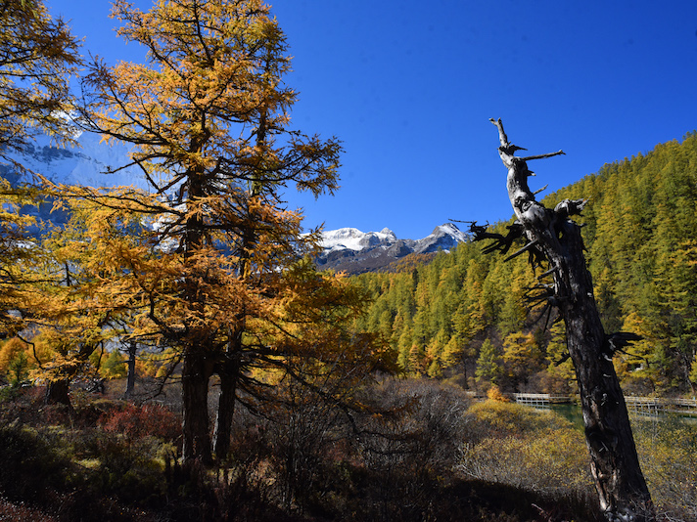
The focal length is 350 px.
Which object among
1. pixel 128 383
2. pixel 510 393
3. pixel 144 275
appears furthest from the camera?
pixel 510 393

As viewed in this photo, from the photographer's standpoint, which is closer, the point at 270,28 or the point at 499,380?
the point at 270,28

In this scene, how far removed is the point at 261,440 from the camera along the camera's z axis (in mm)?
6269

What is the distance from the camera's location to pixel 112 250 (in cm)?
494

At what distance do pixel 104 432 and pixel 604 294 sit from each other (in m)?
61.5

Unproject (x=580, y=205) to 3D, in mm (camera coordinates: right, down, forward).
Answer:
(2664, -635, 3986)

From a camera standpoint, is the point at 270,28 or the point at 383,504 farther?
the point at 270,28

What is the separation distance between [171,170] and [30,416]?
24.4 feet

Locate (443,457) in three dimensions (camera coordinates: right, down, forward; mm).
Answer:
(3027, 6268, 11013)

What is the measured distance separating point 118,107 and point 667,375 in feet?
160

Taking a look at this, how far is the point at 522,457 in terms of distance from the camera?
48.2 feet

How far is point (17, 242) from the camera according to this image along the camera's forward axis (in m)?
6.74

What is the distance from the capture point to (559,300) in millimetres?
3794

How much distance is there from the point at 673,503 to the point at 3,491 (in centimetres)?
1378

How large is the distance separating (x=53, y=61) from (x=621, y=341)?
382 inches

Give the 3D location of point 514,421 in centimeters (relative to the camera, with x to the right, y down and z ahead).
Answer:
(1195, 1162, 2498)

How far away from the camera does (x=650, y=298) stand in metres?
38.2

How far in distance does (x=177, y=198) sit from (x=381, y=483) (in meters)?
6.69

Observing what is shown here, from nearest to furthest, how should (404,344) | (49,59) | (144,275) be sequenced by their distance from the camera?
1. (144,275)
2. (49,59)
3. (404,344)

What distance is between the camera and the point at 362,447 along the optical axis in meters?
7.54

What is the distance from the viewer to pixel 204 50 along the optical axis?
7.75m

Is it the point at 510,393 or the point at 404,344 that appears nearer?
the point at 510,393

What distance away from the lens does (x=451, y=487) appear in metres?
9.10
